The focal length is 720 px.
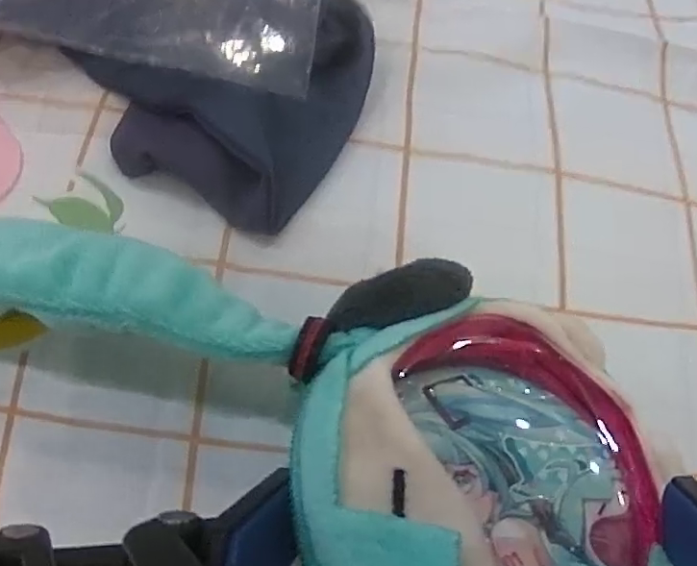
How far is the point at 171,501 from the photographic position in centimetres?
16.2

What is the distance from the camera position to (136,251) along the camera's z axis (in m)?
0.156

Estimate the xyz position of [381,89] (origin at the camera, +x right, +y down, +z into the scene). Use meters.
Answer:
(0.009, -0.063, 0.229)

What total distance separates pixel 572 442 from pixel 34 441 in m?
0.125

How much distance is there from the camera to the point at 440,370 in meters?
0.140

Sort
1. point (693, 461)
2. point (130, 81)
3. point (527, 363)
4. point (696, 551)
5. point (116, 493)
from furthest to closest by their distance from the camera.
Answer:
point (130, 81)
point (693, 461)
point (116, 493)
point (527, 363)
point (696, 551)

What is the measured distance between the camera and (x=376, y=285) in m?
0.150

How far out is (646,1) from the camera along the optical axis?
10.86 inches

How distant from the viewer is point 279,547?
12.2 cm

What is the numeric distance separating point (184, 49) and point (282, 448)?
0.114 meters

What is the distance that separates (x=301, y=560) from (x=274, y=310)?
78 millimetres

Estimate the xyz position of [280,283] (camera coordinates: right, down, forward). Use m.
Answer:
(-0.018, 0.000, 0.193)

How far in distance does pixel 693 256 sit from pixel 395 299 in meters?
0.124

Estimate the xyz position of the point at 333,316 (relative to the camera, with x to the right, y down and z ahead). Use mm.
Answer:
(-3, 7, 148)

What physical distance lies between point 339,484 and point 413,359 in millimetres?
29

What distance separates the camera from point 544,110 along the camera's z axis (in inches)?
9.26

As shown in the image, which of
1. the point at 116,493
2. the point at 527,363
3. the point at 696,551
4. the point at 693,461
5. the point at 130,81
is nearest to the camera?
the point at 696,551

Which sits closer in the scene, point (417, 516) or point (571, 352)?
point (417, 516)

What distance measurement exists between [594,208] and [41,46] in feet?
0.628

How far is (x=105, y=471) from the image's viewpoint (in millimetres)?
163

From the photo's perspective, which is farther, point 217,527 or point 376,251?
point 376,251

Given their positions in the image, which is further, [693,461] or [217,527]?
[693,461]

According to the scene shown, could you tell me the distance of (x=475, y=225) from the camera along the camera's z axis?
20.9cm
